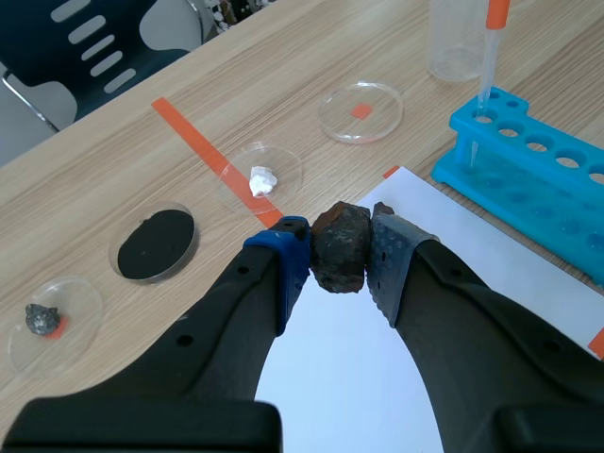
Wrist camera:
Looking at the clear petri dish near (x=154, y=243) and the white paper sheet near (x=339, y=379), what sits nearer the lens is the white paper sheet.
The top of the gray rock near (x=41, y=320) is 2.4 cm above the table.
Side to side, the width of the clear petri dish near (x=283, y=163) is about 9.1 cm.
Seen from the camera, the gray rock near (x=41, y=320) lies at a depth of 32.2 cm.
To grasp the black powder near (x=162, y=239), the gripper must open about 8.3 cm.
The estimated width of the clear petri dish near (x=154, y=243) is 9.2 cm.
